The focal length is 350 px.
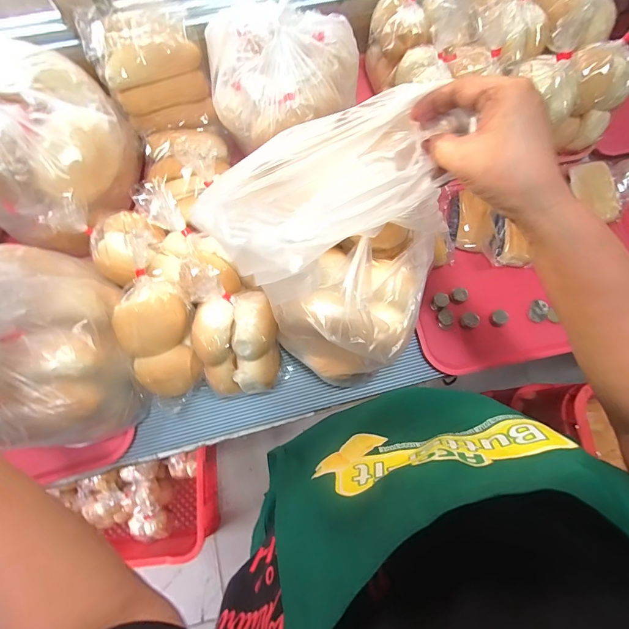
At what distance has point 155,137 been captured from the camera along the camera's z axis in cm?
55.3

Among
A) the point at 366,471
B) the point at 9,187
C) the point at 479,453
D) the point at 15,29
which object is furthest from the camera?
the point at 15,29

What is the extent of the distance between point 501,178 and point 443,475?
194mm

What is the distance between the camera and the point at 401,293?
37.8cm

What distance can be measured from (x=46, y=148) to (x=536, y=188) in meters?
0.545

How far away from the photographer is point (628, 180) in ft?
1.899

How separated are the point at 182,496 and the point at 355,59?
127.0 centimetres

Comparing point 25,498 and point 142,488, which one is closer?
point 25,498

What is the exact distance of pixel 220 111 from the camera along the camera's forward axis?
0.491 meters

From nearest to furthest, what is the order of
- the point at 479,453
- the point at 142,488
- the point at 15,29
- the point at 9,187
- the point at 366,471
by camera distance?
the point at 479,453, the point at 366,471, the point at 9,187, the point at 15,29, the point at 142,488

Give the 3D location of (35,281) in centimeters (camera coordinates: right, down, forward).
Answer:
(-28.5, -3.3, 35.6)

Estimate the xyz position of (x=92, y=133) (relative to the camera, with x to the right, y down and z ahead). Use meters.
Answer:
(-0.292, -0.238, 0.460)

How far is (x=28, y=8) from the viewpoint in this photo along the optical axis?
2.136ft

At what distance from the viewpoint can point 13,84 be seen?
448mm

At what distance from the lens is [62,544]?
25.6 cm

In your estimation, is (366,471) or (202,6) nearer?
(366,471)

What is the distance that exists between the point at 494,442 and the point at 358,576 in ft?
0.447

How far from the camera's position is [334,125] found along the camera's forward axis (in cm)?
26.7

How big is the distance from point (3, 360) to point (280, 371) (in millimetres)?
315

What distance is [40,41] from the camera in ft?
1.587

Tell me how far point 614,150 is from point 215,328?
3.339 feet

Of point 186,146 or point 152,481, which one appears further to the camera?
point 152,481

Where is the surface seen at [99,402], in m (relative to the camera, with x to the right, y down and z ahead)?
(-0.247, 0.101, 0.400)
